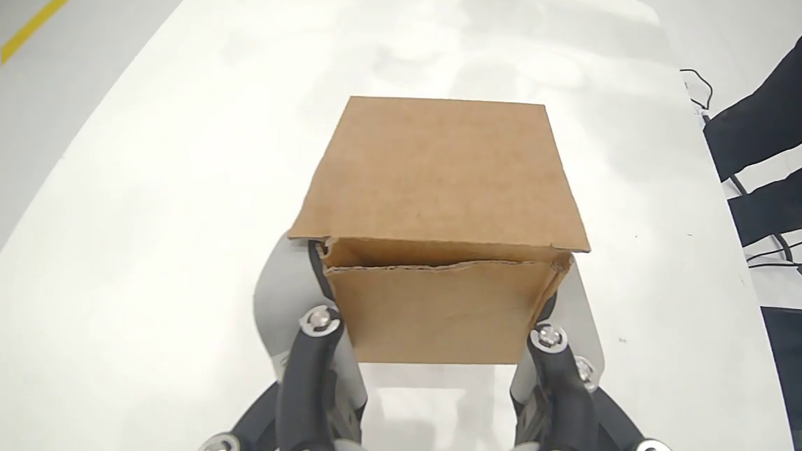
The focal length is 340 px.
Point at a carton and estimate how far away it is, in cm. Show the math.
Location: (441, 189)
Endpoints: (291, 227), (586, 236)
Size in the image = √((586 − 291)² + (236 − 227)²) = 295 px
True size ≈ 8.4 cm
Distance = focal length × true size / size in the image = 340 × 8.4 / 295 = 9.7 cm
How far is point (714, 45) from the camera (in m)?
1.810
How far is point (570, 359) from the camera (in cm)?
8.2
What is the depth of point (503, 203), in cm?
10.1
